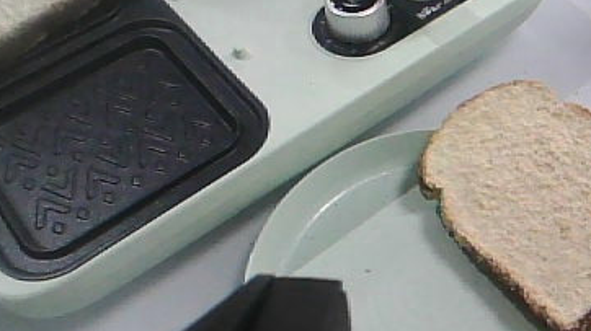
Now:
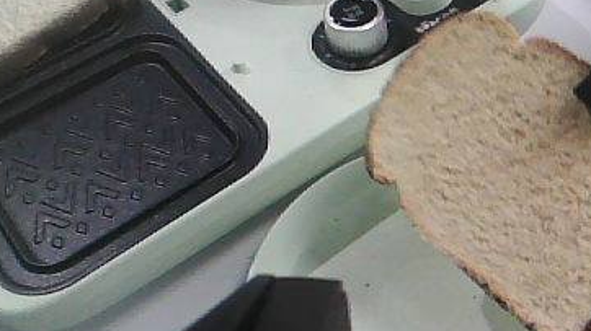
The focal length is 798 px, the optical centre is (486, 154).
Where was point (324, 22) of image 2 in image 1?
[324, 7]
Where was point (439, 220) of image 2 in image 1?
moved
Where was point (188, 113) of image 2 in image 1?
[189, 98]
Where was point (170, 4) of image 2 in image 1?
out of view
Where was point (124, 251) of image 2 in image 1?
[125, 237]
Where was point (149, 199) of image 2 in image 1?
[150, 185]
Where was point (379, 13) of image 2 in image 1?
out of view
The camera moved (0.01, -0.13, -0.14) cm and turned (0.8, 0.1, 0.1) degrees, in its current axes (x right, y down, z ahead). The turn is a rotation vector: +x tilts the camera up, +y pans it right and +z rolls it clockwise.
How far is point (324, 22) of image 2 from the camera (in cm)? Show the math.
Same point in image 1: (324, 7)
Lens distortion: small
Corrected for the turn = (324, 7) rotated by (-0.8, -0.1, -0.1) degrees = (323, 19)
Shift in y = 19 − 22 = -3 px, too small to triangulate
Depth ≈ 43.6 cm
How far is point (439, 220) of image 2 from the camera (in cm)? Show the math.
Same point in image 1: it moved, so can't triangulate
Depth ≈ 31.7 cm
